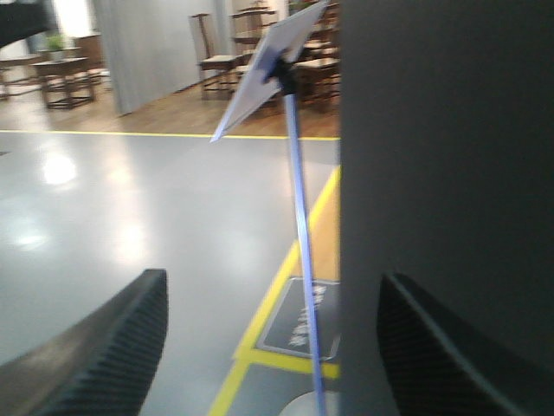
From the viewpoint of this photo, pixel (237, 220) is 98 in away.
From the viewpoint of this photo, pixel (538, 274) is 14 in away.
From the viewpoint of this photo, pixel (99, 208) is 110 in away.
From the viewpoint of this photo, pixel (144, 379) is 4 in away.
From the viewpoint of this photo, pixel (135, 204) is 111 in away.
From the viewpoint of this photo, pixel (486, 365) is 3 in away.
